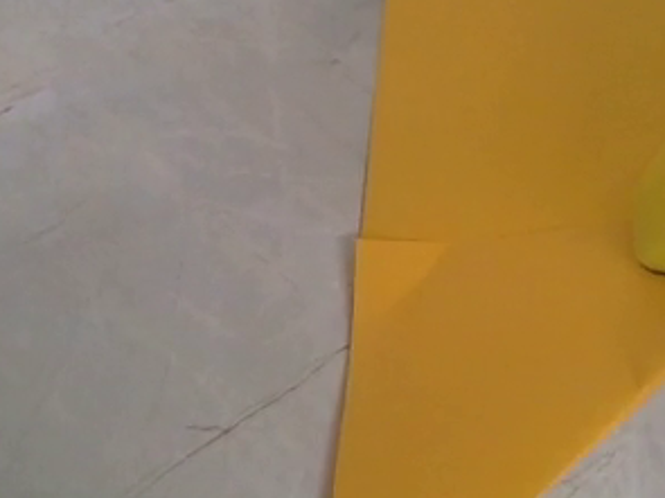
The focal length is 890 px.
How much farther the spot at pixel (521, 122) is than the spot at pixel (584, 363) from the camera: 3 cm.
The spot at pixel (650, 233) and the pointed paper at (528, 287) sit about 3 cm from each other.
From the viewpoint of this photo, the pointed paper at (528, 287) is 19 cm away.
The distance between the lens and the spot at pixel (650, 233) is 17 cm.
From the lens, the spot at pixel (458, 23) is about 22 cm away.
